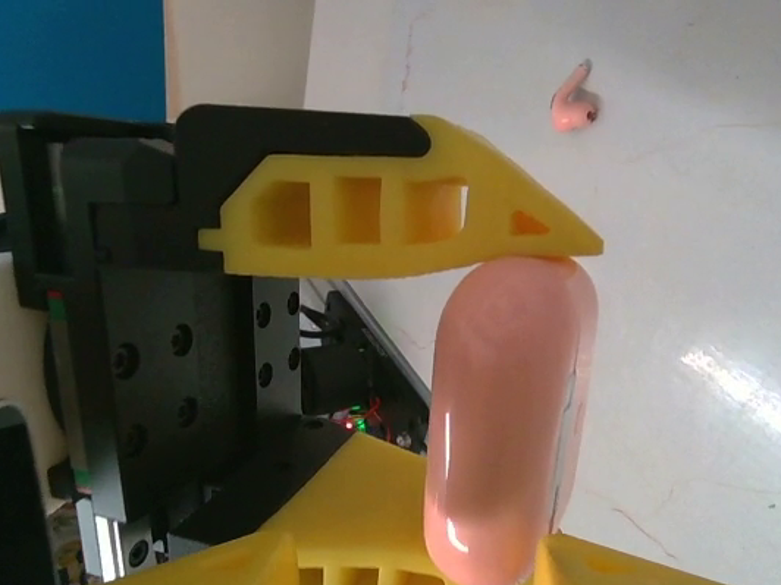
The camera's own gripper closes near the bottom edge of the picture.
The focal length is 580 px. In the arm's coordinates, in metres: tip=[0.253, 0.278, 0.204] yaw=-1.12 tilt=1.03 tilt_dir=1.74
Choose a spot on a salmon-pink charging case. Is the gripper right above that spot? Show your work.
Salmon-pink charging case: at (517, 329)
Where the gripper would land: (450, 546)
Error right in the image ~ 0.008 m
Error up in the image ~ 0.039 m
Image right, in the arm's axes = (cos(yaw), sin(yaw)) = (cos(-1.12), sin(-1.12)) = (0.436, -0.900)
Image up, in the arm's axes = (-sin(yaw), cos(yaw)) = (0.900, 0.436)
Move = error right * image right + error up * image up = 0.008 * (0.436, -0.900) + 0.039 * (0.900, 0.436) = (0.039, 0.010) m
New position = tip + move = (0.253, 0.278) + (0.039, 0.010) = (0.292, 0.288) m
Distance to move = sqrt(0.039**2 + 0.010**2) = 0.040 m
Lined up (within 0.02 m)? 0.040 >= 0.02, so no
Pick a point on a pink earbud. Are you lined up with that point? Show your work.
Pink earbud: at (573, 113)
Where the gripper would land: (450, 546)
Error right in the image ~ -0.145 m (measured parallel to the ground, though from here the point appears right of the landing spot)
Error up in the image ~ 0.108 m
Image right, in the arm's axes = (cos(yaw), sin(yaw)) = (cos(-1.12), sin(-1.12)) = (0.436, -0.900)
Image up, in the arm's axes = (-sin(yaw), cos(yaw)) = (0.900, 0.436)
Move = error right * image right + error up * image up = -0.145 * (0.436, -0.900) + 0.108 * (0.900, 0.436) = (0.034, 0.178) m
New position = tip + move = (0.253, 0.278) + (0.034, 0.178) = (0.287, 0.456) m
Distance to move = sqrt(0.034**2 + 0.178**2) = 0.181 m
Lined up (within 0.02 m)? 0.181 >= 0.02, so no
